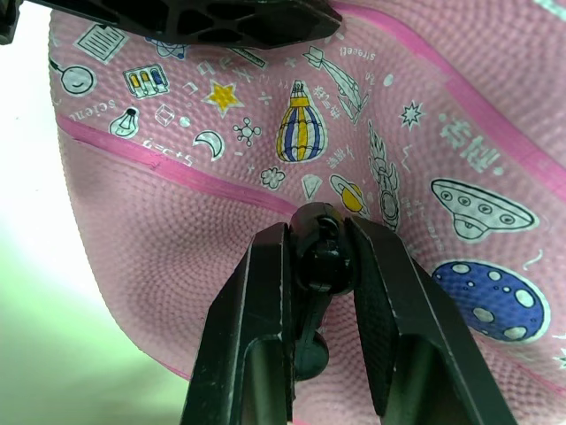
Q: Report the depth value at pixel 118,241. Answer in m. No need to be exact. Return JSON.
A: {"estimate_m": 0.10}
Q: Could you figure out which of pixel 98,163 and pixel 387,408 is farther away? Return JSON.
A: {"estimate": "pixel 98,163"}
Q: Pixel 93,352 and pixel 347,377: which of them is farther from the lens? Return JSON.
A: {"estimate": "pixel 93,352"}
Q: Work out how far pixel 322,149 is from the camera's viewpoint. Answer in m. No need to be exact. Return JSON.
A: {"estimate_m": 0.11}
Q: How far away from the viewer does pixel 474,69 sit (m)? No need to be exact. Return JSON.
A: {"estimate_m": 0.07}
